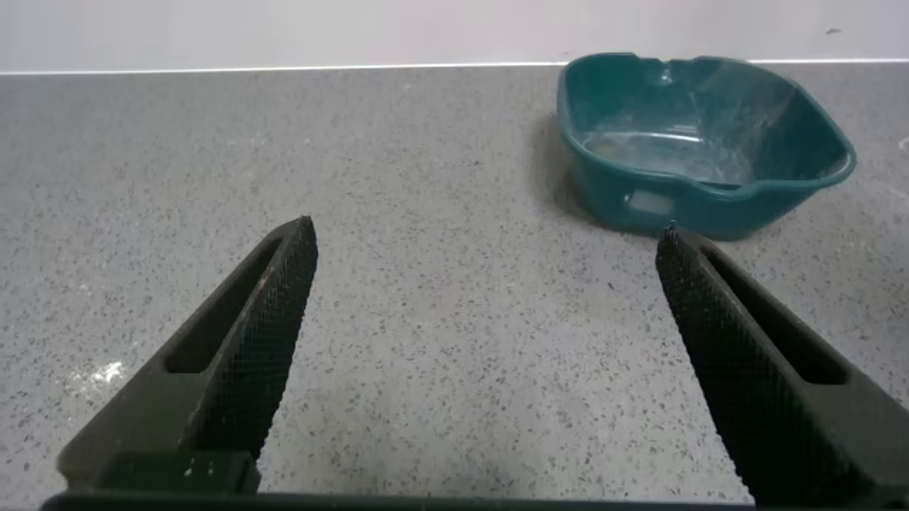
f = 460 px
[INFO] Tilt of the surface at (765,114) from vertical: 18°
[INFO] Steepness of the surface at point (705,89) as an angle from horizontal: 72°
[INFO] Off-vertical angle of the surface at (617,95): 17°
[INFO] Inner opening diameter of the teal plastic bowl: 20.3 centimetres
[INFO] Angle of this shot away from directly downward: 44°
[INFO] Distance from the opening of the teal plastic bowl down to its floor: 7.5 centimetres
